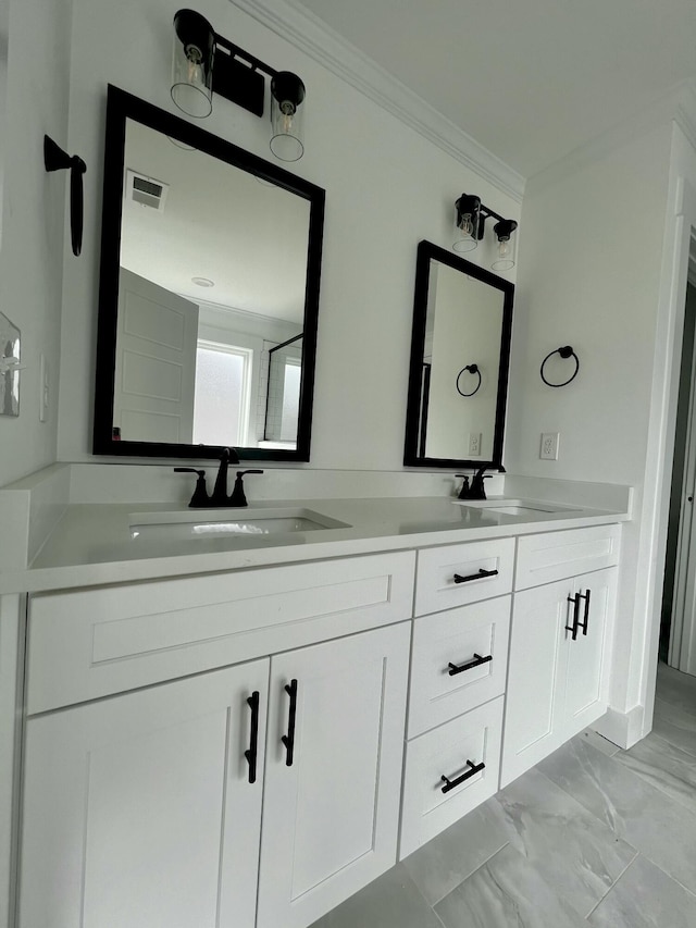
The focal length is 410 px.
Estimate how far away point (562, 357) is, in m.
1.813
